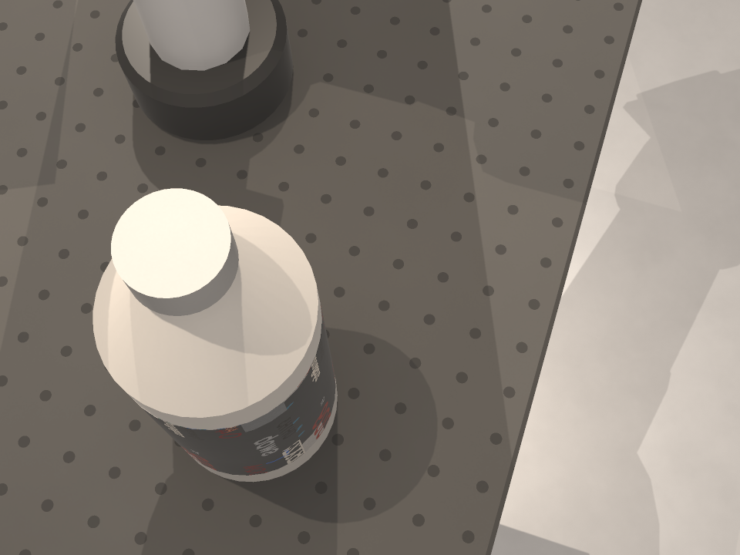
The distance from the surface at 647,341 to the bottle seen at 217,334 is 97.6 centimetres.
As far as I can tell, the surface at 731,220 is 120.4 centimetres from the camera.
Measured from the camera, the bottle seen at 217,334 is 25.0 centimetres away.
Of the surface at 214,223 and the surface at 732,188, nearest the camera position is the surface at 214,223.
Weighing the surface at 686,141 against the surface at 266,453 for camera distance, the nearer is the surface at 266,453.
The picture puts the surface at 647,341 at a depth of 114.6 centimetres.
The depth of the surface at 24,433 is 37.4 centimetres.
distance from the surface at 732,188 to the surface at 266,453 is roughly 104.7 centimetres
